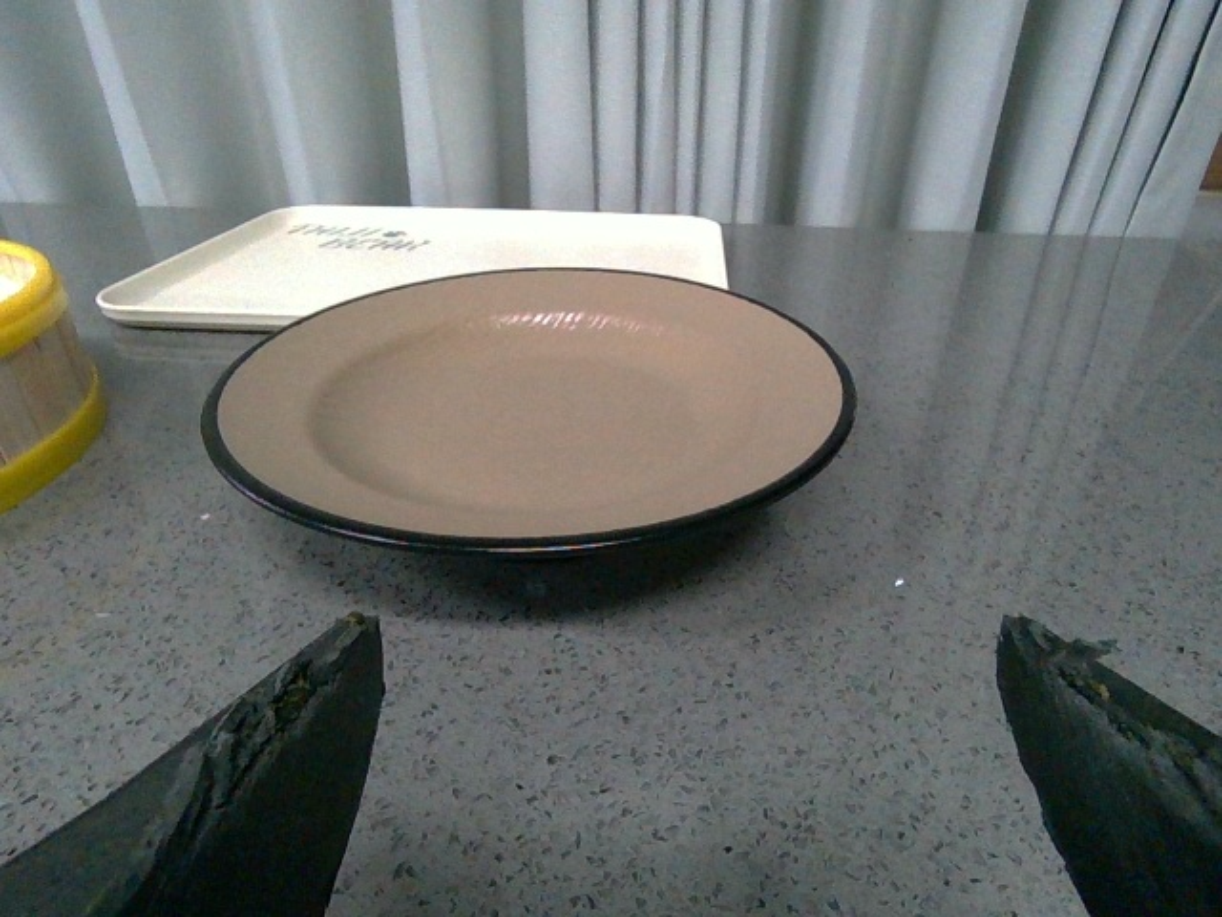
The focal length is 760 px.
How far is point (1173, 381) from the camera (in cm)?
39.8
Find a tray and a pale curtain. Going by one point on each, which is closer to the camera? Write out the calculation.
Tray: pixel (411, 258), depth: about 57.6 cm
Pale curtain: pixel (629, 94), depth: about 63.9 cm
Compare the depths: 57.6 < 63.9
Answer: tray
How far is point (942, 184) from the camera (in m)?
0.664
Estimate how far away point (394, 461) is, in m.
0.281
